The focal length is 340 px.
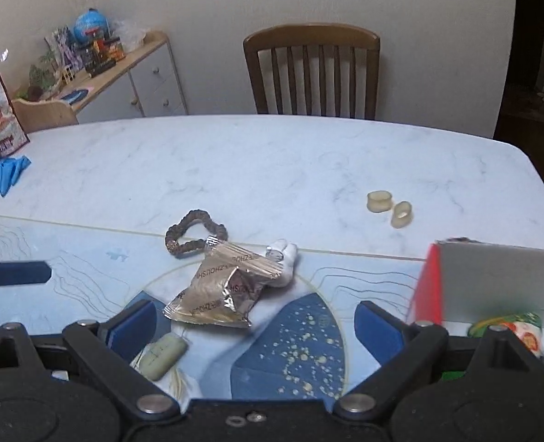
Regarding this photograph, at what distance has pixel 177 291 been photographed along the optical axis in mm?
361

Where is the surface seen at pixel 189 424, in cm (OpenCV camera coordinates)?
(-1.4, 3.5, 5.1)

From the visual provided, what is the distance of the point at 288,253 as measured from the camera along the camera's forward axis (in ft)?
1.172

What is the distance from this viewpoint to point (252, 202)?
17.77 inches

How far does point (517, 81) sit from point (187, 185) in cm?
301.0

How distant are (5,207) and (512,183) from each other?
0.895 metres

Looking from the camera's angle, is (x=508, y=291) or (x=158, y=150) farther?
(x=158, y=150)

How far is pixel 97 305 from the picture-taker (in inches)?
14.03

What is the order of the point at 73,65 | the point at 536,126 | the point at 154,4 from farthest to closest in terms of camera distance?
the point at 536,126 > the point at 154,4 > the point at 73,65

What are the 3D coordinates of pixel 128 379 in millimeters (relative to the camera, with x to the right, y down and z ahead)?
(-30, 33, 62)

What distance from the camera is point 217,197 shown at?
0.466 m

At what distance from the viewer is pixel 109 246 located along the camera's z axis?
42.3cm

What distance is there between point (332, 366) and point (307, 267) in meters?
0.116

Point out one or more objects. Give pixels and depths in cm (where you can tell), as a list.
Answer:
- wooden chair [311, 71]: 112.9 cm
- crumpled silver snack packet [221, 293]: 30.1 cm
- brown beaded bracelet [191, 233]
- red-and-white box [542, 293]: 23.6 cm

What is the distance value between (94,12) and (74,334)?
1.417 metres

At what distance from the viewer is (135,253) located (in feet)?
1.341

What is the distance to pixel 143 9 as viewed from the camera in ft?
3.504

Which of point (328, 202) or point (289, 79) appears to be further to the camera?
point (289, 79)
